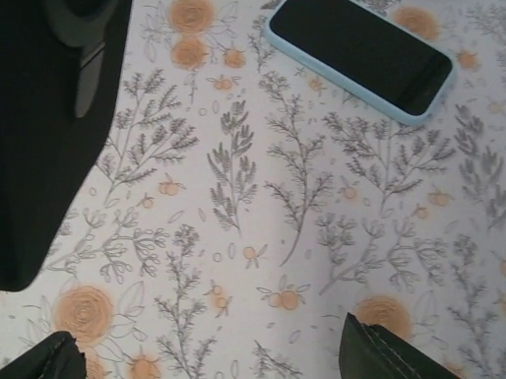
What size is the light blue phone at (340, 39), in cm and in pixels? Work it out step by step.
True span ≈ 15.0 cm
Edge pixels: (281, 4), (439, 99)
Span in pixels = √((439 − 281)² + (99 − 4)²) = 184 px
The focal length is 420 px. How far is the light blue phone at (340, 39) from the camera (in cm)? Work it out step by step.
Depth = focal length × true span ÷ span in pixels = 420 × 15.0 ÷ 184 = 34.2 cm
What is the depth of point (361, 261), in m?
0.30
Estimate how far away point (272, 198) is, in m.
0.31
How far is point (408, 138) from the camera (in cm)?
33.3
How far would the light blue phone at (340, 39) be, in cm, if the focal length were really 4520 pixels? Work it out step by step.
Depth = focal length × true span ÷ span in pixels = 4520 × 15.0 ÷ 184 = 368.5 cm
